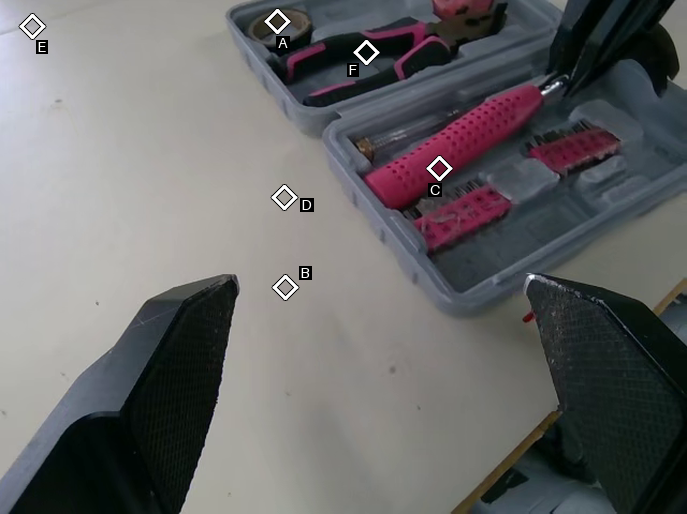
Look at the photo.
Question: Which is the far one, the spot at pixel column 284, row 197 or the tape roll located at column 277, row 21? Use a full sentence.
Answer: In terms of distance to the camera, between the spot at pixel column 284, row 197 and the tape roll located at column 277, row 21 the larger belongs to the tape roll located at column 277, row 21.

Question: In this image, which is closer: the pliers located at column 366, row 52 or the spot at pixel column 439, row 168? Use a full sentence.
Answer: In the depth comparison of the pliers located at column 366, row 52 and the spot at pixel column 439, row 168, the closer one is the spot at pixel column 439, row 168.

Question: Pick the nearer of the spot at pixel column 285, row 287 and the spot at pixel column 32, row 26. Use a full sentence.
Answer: The nearer to the camera, of the spot at pixel column 285, row 287 and the spot at pixel column 32, row 26, is the spot at pixel column 285, row 287.

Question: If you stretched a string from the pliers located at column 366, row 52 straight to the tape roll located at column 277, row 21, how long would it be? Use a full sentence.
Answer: Taking depth into account, the pliers located at column 366, row 52 and the tape roll located at column 277, row 21 are 6.6 cm apart.

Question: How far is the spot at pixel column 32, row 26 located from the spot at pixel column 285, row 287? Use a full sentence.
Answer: From the spot at pixel column 32, row 26 to the spot at pixel column 285, row 287 it is 30.0 cm.

